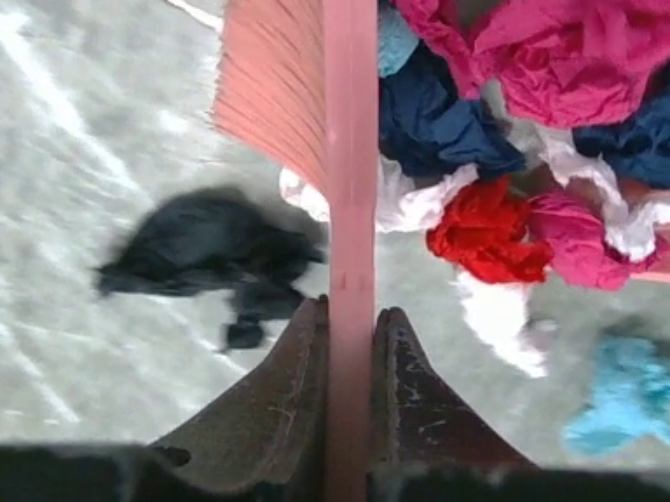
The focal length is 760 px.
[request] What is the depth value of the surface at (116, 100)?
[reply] 0.247 meters
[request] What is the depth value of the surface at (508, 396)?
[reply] 0.310 meters
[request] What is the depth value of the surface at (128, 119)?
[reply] 0.251 meters
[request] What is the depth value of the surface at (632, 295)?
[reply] 0.274 meters
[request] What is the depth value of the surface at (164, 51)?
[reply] 0.236 meters
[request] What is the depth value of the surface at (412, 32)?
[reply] 0.192 meters
